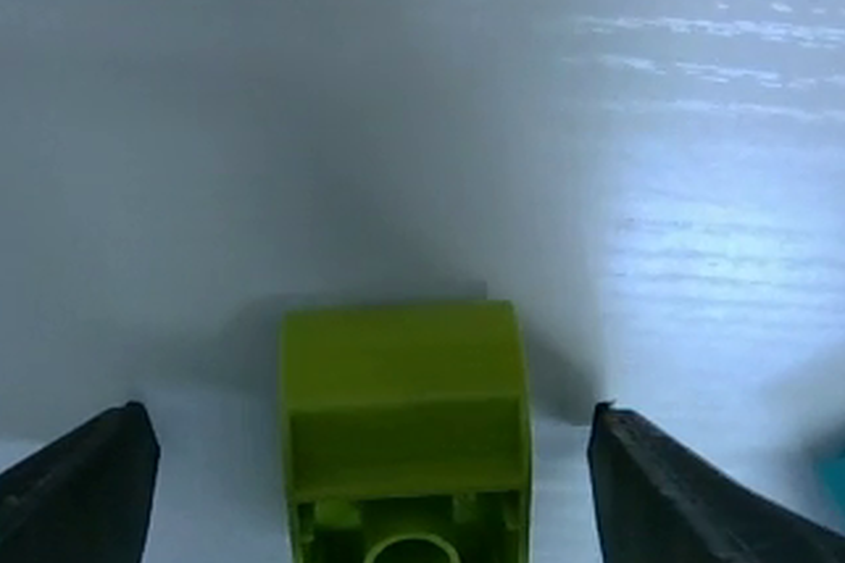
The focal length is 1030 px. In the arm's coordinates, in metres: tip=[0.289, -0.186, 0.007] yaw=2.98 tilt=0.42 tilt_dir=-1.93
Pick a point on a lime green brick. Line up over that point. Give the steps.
Lime green brick: at (406, 416)
Going straight down, the gripper lands at: (365, 429)
Offset right in the image ≈ 0.005 m
Offset up in the image ≈ 0.012 m
Image right, in the arm's axes = (cos(yaw), sin(yaw)) = (cos(2.98), sin(2.98)) = (-0.987, 0.161)
Image up, in the arm's axes = (-sin(yaw), cos(yaw)) = (-0.161, -0.987)
Move = offset right × image right + offset up × image up = 0.005 × (-0.987, 0.161) + 0.012 × (-0.161, -0.987) = (-0.007, -0.011) m
Target = tip + move = (0.289, -0.186) + (-0.007, -0.011) = (0.282, -0.197) m
Length of the move = √((-0.007)² + (-0.011)²) = 0.013 m
Lined up before the move (within 0.02 m)? 0.013 < 0.02, so yes
